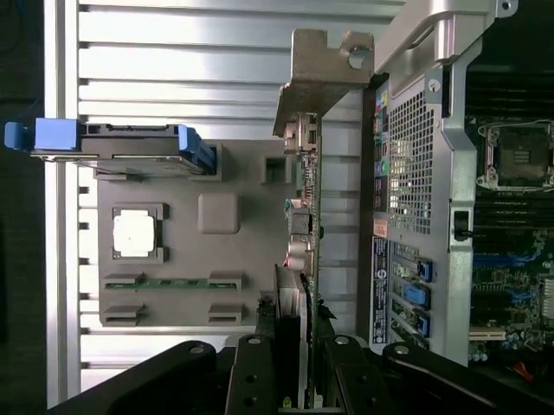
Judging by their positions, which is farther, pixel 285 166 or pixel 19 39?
pixel 19 39

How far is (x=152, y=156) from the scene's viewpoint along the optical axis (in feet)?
0.740

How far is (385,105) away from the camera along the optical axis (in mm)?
340

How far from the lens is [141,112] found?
0.377 m

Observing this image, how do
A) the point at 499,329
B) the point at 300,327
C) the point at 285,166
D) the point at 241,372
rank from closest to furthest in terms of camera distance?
the point at 241,372
the point at 300,327
the point at 285,166
the point at 499,329

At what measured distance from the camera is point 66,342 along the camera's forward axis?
1.260ft

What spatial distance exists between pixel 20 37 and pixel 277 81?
1.213 meters

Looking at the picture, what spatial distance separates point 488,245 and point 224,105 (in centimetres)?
33.3

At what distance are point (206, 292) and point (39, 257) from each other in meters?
1.112

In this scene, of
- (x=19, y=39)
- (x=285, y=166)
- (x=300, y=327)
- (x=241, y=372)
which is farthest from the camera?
(x=19, y=39)

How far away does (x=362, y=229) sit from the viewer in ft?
1.234

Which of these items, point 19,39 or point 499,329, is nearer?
point 499,329

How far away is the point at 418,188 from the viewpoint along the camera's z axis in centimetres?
26.9

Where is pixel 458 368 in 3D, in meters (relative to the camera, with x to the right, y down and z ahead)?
(0.049, 0.043, 0.091)

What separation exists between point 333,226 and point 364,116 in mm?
127

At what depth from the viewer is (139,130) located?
0.225 metres

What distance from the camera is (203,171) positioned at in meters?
0.318

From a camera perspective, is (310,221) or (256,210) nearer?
(310,221)

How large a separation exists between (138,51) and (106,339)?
32.6 centimetres

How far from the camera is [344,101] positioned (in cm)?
38.6

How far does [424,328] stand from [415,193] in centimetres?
10.5

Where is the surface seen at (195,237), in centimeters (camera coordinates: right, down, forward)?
(-9.0, 2.9, 37.8)

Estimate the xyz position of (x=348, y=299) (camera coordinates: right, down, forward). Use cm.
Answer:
(8.3, 10.2, 39.3)
